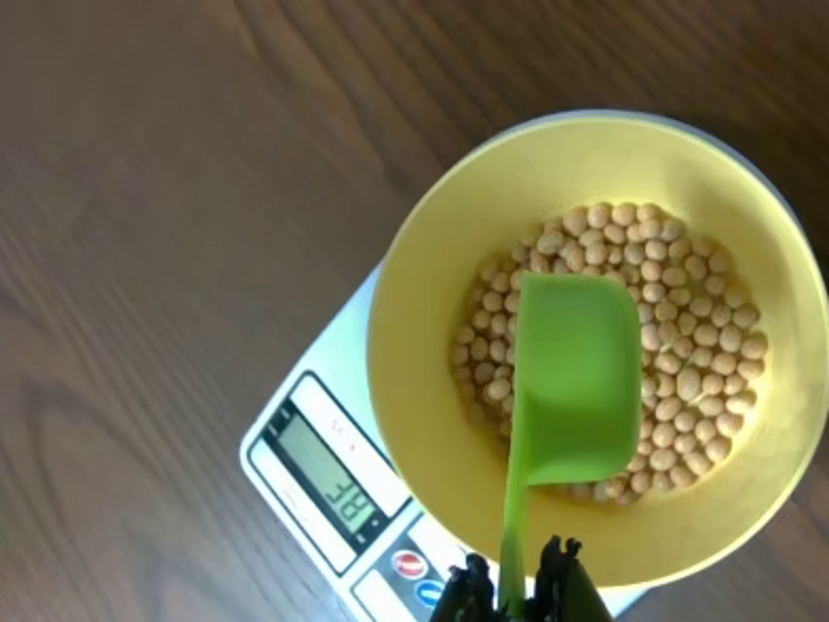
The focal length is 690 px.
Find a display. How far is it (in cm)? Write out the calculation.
Pixel: (309, 454)
Opposite edges: (286, 428), (363, 522)
Apparent size = √((363 - 286)² + (522 - 428)²) = 122 px
True size ≈ 5.1 cm
Depth = focal length × true size / apparent size = 690 × 5.1 / 122 = 28.8 cm
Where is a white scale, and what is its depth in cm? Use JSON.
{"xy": [384, 551], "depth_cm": 26.7}
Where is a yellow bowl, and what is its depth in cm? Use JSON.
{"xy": [585, 157], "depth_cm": 18.3}
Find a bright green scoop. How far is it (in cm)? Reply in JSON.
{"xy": [576, 338], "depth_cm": 12.7}
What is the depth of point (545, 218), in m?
0.209
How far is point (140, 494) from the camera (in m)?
0.333
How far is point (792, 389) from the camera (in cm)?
17.5
